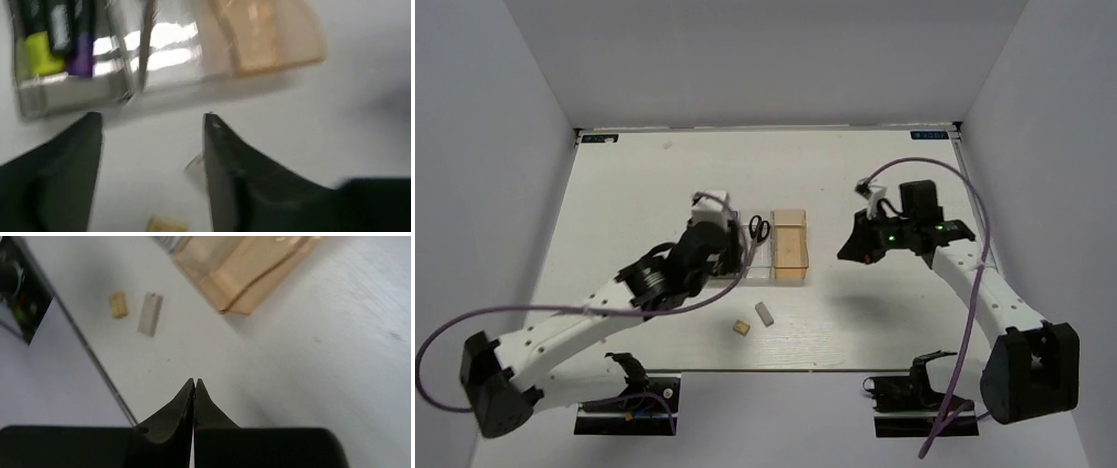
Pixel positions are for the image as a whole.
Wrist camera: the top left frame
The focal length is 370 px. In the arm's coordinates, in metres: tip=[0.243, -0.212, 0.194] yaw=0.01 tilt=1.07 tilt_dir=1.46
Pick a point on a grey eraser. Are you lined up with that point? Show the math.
Grey eraser: at (195, 168)
Going straight down, the gripper lands at: (114, 133)
Gap right in the picture ≈ 0.072 m
Gap up in the picture ≈ -0.030 m
Picture right, in the arm's axes = (cos(yaw), sin(yaw)) = (cos(0.01), sin(0.01)) = (1.000, 0.010)
Picture up, in the arm's axes = (-sin(yaw), cos(yaw)) = (-0.010, 1.000)
Move = gap right × picture right + gap up × picture up = 0.072 × (1.000, 0.010) + (-0.030) × (-0.010, 1.000) = (0.072, -0.029) m
Goal = tip + move = (0.243, -0.212) + (0.072, -0.029) = (0.315, -0.241) m
Distance to move = √(0.072² + (-0.029)²) = 0.078 m
Lined up (within 0.02 m)? 0.078 ≥ 0.02, so no
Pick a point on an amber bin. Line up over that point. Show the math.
Amber bin: at (270, 26)
Going straight down, the gripper lands at: (114, 133)
Gap right in the picture ≈ 0.151 m
Gap up in the picture ≈ 0.108 m
Picture right, in the arm's axes = (cos(yaw), sin(yaw)) = (cos(0.01), sin(0.01)) = (1.000, 0.010)
Picture up, in the arm's axes = (-sin(yaw), cos(yaw)) = (-0.010, 1.000)
Move = gap right × picture right + gap up × picture up = 0.151 × (1.000, 0.010) + 0.108 × (-0.010, 1.000) = (0.150, 0.110) m
Goal = tip + move = (0.243, -0.212) + (0.150, 0.110) = (0.393, -0.102) m
Distance to move = √(0.150² + 0.110²) = 0.186 m
Already lined up (within 0.02 m)? 0.186 ≥ 0.02, so no
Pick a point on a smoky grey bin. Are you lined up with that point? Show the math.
Smoky grey bin: at (60, 97)
Going straight down, the gripper lands at: (114, 133)
Gap right in the picture ≈ -0.049 m
Gap up in the picture ≈ 0.030 m
Picture right, in the arm's axes = (cos(yaw), sin(yaw)) = (cos(0.01), sin(0.01)) = (1.000, 0.010)
Picture up, in the arm's axes = (-sin(yaw), cos(yaw)) = (-0.010, 1.000)
Move = gap right × picture right + gap up × picture up = -0.049 × (1.000, 0.010) + 0.030 × (-0.010, 1.000) = (-0.049, 0.030) m
Goal = tip + move = (0.243, -0.212) + (-0.049, 0.030) = (0.194, -0.182) m
Distance to move = √((-0.049)² + 0.030²) = 0.057 m
Lined up (within 0.02 m)? 0.057 ≥ 0.02, so no
